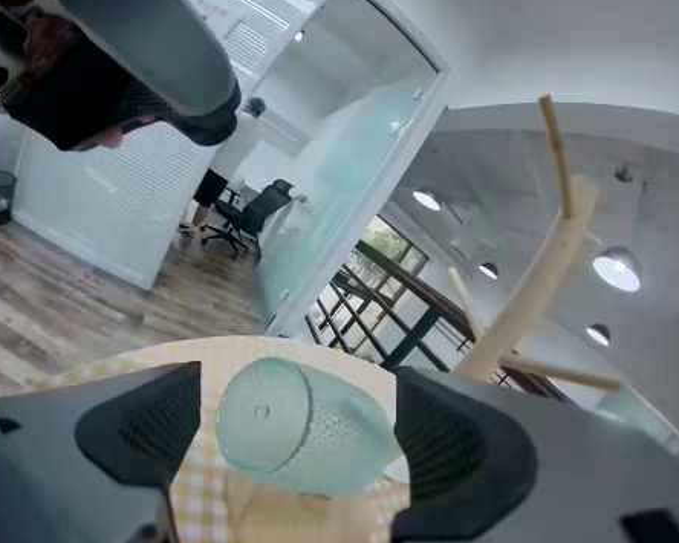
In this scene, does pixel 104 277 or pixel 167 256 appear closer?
pixel 104 277

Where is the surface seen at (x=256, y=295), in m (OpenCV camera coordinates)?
(-0.797, 0.244, 2.126)

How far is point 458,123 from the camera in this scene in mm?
1500

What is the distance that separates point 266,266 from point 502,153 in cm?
391.3

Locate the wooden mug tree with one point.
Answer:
(532,285)

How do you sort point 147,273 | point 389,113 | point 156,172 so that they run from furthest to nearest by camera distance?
point 389,113, point 147,273, point 156,172

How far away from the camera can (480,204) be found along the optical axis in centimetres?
470.8

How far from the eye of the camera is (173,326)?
3.681 ft

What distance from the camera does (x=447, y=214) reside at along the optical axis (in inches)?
179.61

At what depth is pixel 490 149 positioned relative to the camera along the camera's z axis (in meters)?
3.247

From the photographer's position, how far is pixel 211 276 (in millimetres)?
1898

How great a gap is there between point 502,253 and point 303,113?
566.3 centimetres

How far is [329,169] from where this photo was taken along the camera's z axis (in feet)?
6.887

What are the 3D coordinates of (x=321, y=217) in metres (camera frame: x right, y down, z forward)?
(-0.131, -0.417, 1.769)

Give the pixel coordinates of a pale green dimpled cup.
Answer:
[302, 425]

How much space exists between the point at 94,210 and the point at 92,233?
147 millimetres

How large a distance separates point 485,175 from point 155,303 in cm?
512.4

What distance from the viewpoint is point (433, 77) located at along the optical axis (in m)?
1.333

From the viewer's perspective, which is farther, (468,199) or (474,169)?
(468,199)
